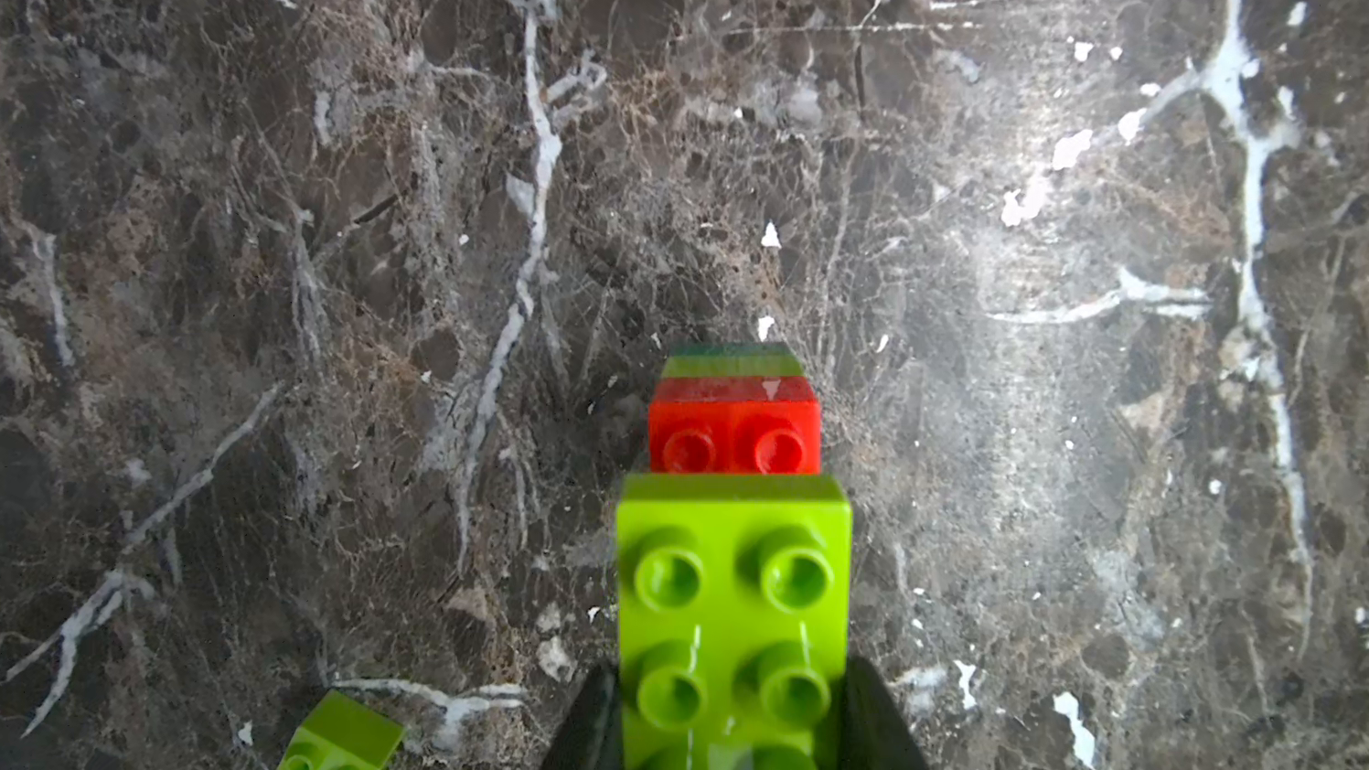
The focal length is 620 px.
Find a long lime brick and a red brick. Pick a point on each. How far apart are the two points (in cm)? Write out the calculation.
Long lime brick: at (733, 566), depth ≈ 8.1 cm
Red brick: at (733, 438), depth ≈ 11.1 cm
Offset in the image plane ≈ 1.1 cm
Depth offset = 11.1 − 8.1 = 3.0 cm
Total distance = √(offset in the image plane² + depth offset²) = √(1.1² + 3.0²) = 3.2 cm
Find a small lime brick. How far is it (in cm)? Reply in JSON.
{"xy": [333, 766], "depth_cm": 21.2}
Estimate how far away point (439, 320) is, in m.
0.210
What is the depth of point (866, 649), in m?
0.224
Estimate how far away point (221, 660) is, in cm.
22.9
